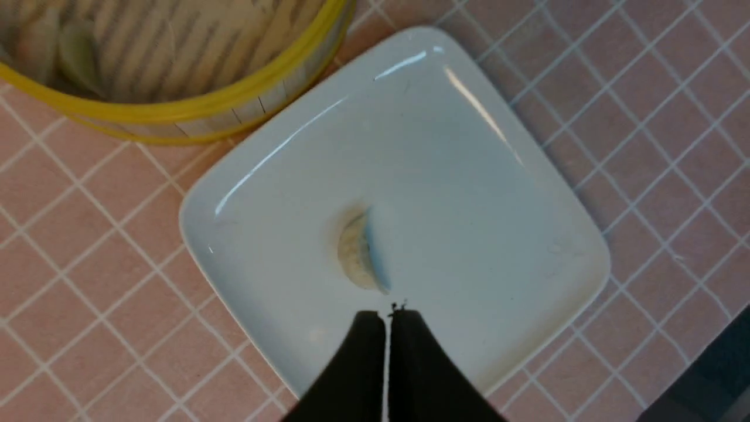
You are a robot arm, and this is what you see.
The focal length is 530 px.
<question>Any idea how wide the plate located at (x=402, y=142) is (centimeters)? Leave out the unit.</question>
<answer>23.9</answer>
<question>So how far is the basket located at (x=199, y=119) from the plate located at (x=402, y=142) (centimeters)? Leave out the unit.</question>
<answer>14.1</answer>
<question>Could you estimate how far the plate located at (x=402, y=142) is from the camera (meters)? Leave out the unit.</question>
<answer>0.382</answer>
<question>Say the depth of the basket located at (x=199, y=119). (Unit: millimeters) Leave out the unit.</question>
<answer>315</answer>
